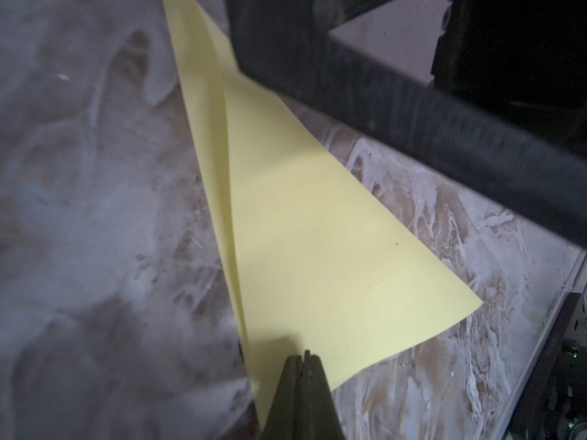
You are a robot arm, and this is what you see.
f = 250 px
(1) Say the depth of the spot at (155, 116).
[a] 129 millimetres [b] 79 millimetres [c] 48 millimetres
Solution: b
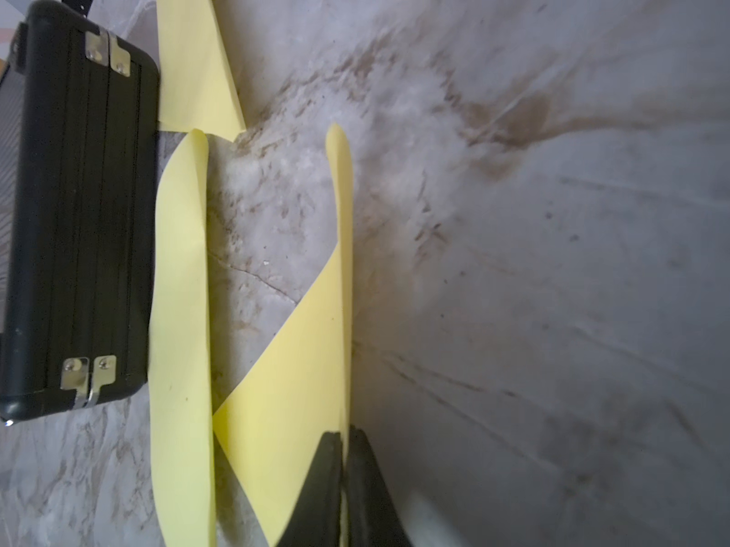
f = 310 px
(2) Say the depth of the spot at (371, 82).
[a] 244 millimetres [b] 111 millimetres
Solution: b
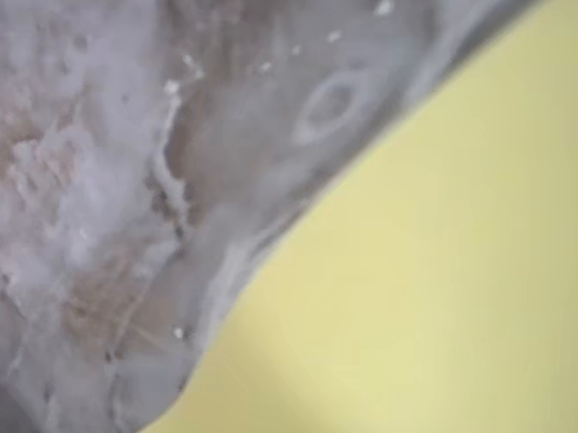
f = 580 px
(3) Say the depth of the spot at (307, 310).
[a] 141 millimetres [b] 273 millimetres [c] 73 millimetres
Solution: c
